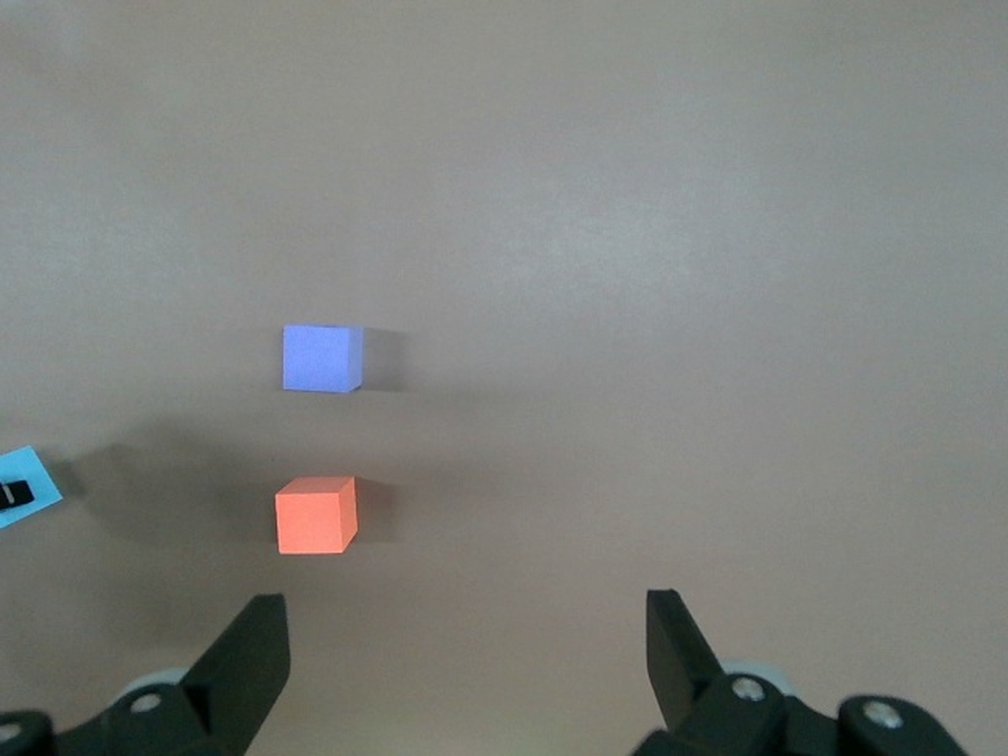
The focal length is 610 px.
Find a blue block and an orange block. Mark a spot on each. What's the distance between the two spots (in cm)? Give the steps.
Blue block: pixel (323, 355), depth ≈ 55.3 cm
Orange block: pixel (317, 507), depth ≈ 58.1 cm
Difference across the image ≈ 14.6 cm
Depth difference = 58.1 − 55.3 = 2.8 cm
Total distance = √(difference across the image² + depth difference²) = √(14.6² + 2.8²) = 14.9 cm
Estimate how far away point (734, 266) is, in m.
0.60
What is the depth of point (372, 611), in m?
0.66
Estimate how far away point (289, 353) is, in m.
0.56
